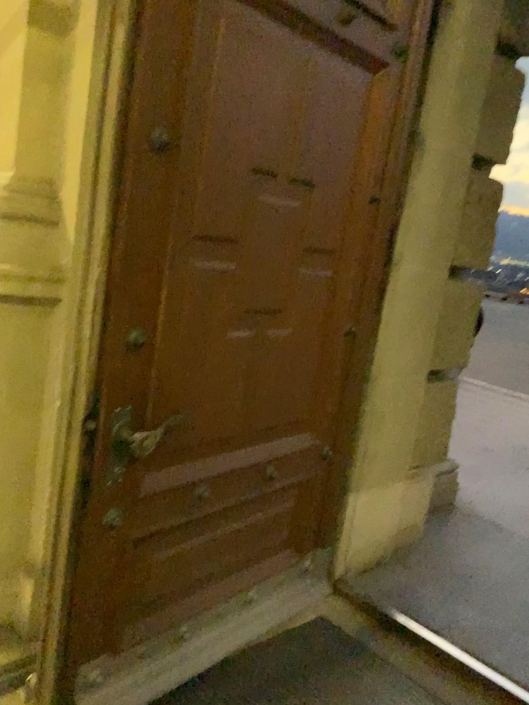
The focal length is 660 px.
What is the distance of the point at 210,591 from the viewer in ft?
7.71

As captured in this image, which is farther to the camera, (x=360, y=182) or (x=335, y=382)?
(x=335, y=382)

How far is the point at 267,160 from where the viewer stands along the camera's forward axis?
202 centimetres

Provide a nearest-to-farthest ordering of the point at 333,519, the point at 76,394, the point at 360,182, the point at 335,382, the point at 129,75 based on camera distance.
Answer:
the point at 129,75 → the point at 76,394 → the point at 360,182 → the point at 335,382 → the point at 333,519

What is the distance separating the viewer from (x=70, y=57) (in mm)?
2189

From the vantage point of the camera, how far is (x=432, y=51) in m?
2.60

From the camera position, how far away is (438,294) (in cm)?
308

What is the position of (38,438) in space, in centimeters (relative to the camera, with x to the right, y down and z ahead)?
(-82, 31, 242)

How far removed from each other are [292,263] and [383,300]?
0.66 m

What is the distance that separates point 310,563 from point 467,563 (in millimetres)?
1043

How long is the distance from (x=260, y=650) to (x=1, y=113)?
215 centimetres

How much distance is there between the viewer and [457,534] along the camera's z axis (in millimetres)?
3789

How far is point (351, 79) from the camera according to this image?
88.8 inches

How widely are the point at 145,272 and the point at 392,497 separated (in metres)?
1.98

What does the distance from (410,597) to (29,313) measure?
6.72 ft

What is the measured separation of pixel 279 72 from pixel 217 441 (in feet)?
3.81

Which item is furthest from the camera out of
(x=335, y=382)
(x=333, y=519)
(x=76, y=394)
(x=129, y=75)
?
(x=333, y=519)

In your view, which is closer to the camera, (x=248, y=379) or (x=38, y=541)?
(x=248, y=379)

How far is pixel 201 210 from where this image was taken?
1.86m

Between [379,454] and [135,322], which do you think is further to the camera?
[379,454]

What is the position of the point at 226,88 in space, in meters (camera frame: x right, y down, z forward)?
(-0.10, -0.73, 1.82)

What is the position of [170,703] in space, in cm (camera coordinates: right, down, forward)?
(-31, 114, 217)

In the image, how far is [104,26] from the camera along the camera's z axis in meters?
1.97
